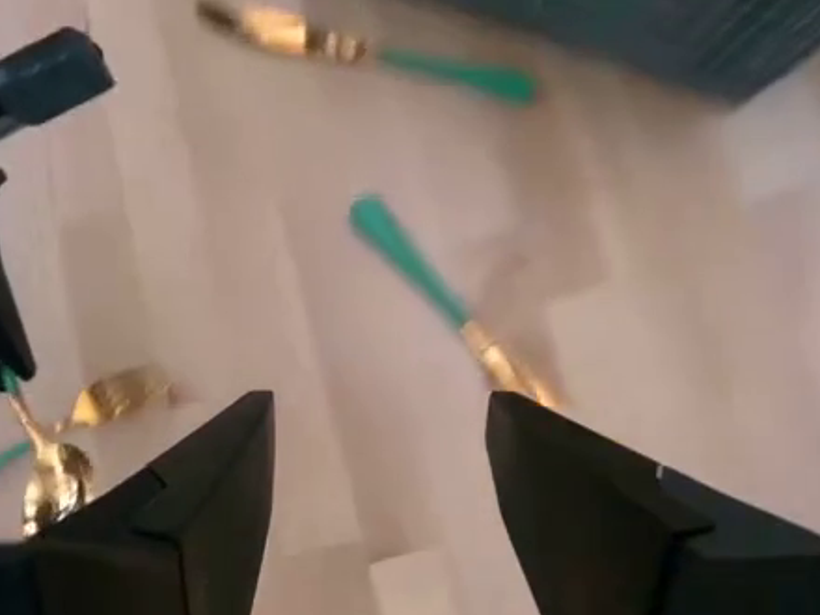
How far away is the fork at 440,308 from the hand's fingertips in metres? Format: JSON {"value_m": 0.271}
